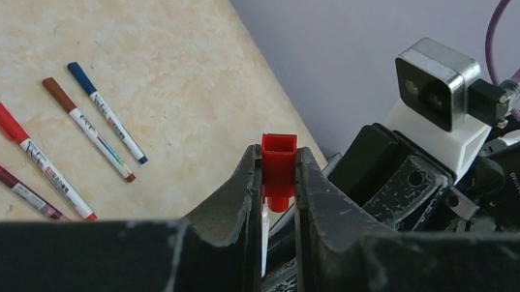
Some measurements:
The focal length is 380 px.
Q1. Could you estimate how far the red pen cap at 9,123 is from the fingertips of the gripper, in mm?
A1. 316 millimeters

